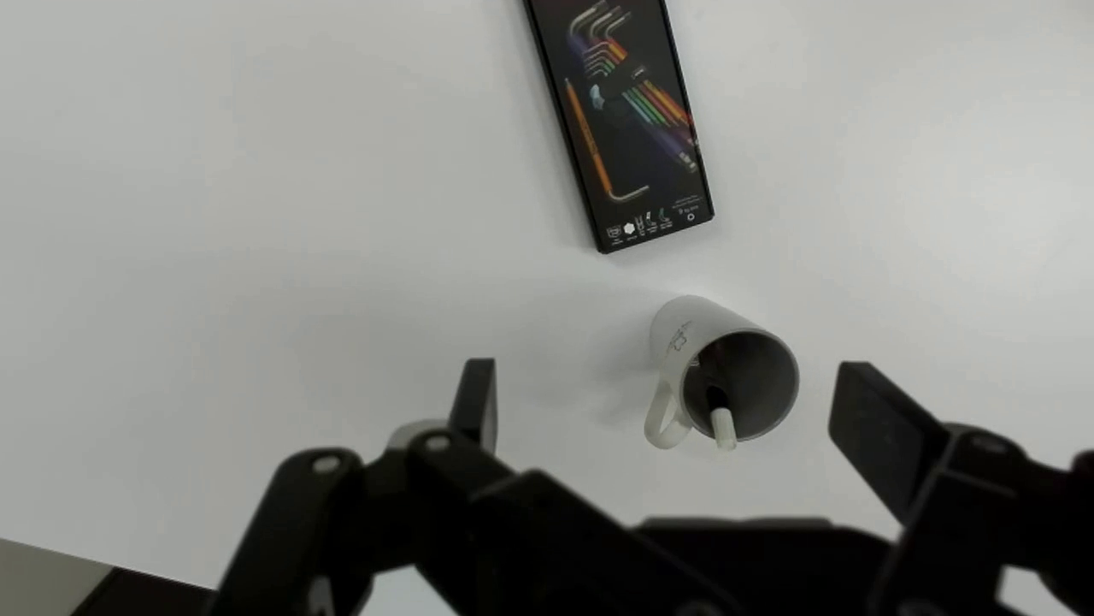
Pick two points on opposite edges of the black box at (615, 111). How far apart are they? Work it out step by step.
Physical size ≈ 9.5 cm
Edges: (562, 127), (684, 92)
Size in the image = √((684 − 562)² + (127 − 92)²) = 127 px
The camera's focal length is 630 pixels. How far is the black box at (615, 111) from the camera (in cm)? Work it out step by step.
Distance = focal length × physical size ÷ size in the image = 630 × 9.5 ÷ 127 = 47.1 cm
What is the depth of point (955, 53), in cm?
50.6
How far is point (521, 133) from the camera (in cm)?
49.9
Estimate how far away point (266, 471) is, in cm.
55.9
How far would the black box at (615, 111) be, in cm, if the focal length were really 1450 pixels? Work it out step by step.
Distance = focal length × physical size ÷ size in the image = 1450 × 9.5 ÷ 127 = 108.5 cm
